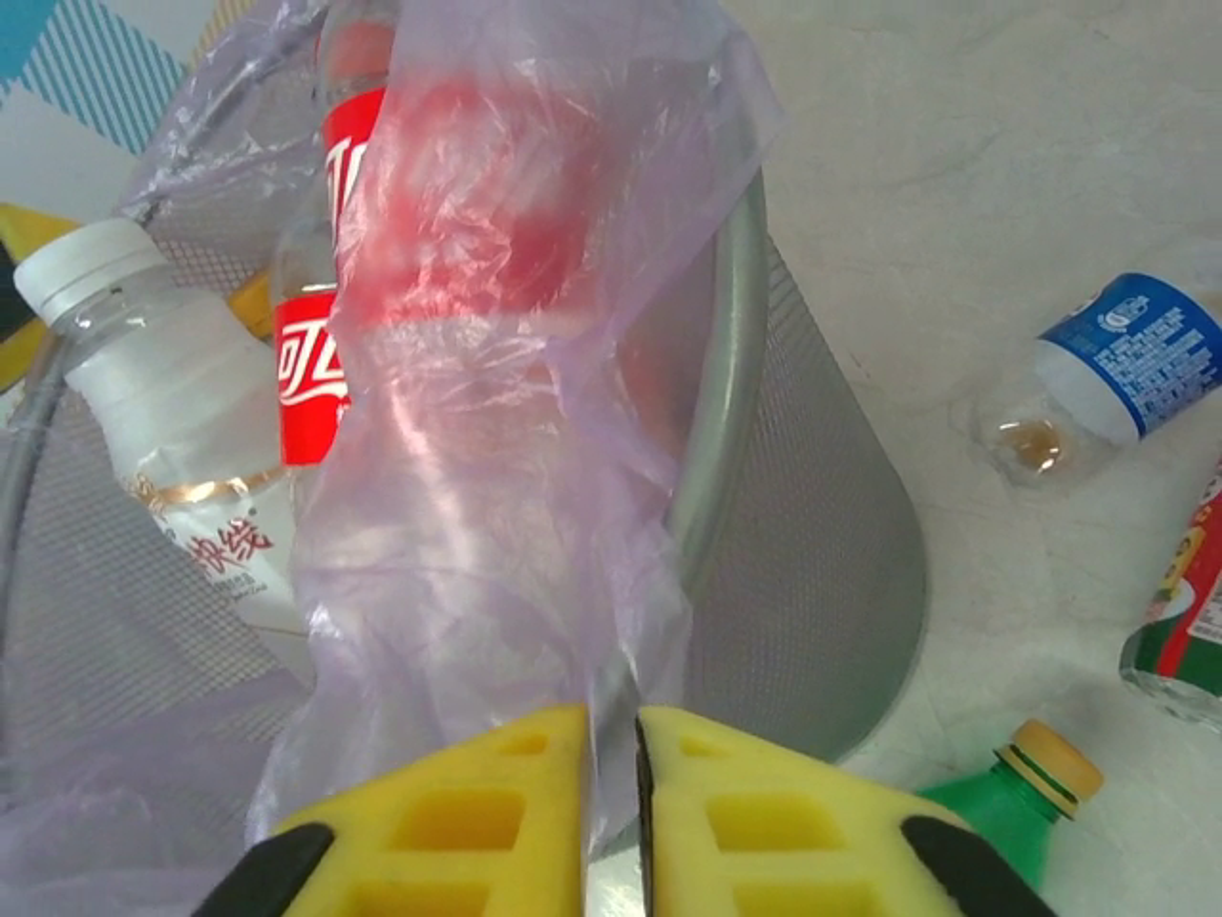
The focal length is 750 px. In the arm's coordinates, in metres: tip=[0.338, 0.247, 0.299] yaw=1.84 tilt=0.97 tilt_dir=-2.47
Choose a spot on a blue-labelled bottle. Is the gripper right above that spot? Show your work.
Blue-labelled bottle: at (1131, 356)
Going straight down, the gripper lands at: (614, 744)
Error right in the picture ≈ 0.099 m
Error up in the picture ≈ 0.141 m
Picture right, in the arm's axes = (cos(yaw), sin(yaw)) = (cos(1.84), sin(1.84)) = (-0.266, 0.964)
Picture up, in the arm's axes = (-sin(yaw), cos(yaw)) = (-0.964, -0.266)
Move = error right · picture right + error up · picture up = 0.099 · (-0.266, 0.964) + 0.141 · (-0.964, -0.266) = (-0.162, 0.058) m
Target = tip + move = (0.338, 0.247) + (-0.162, 0.058) = (0.176, 0.305) m
Length of the move = √((-0.162)² + 0.058²) = 0.172 m
Lined up (within 0.02 m)? 0.172 ≥ 0.02, so no
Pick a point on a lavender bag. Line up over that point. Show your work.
Lavender bag: at (518, 480)
Going straight down, the gripper lands at: (614, 744)
Error right in the picture ≈ -0.020 m
Error up in the picture ≈ 0.041 m
Picture right, in the arm's axes = (cos(yaw), sin(yaw)) = (cos(1.84), sin(1.84)) = (-0.266, 0.964)
Picture up, in the arm's axes = (-sin(yaw), cos(yaw)) = (-0.964, -0.266)
Move = error right · picture right + error up · picture up = -0.020 · (-0.266, 0.964) + 0.041 · (-0.964, -0.266) = (-0.034, -0.030) m
Target = tip + move = (0.338, 0.247) + (-0.034, -0.030) = (0.304, 0.217) m
Length of the move = √((-0.034)² + (-0.030)²) = 0.045 m
Lined up already (within 0.02 m)? 0.045 ≥ 0.02, so no
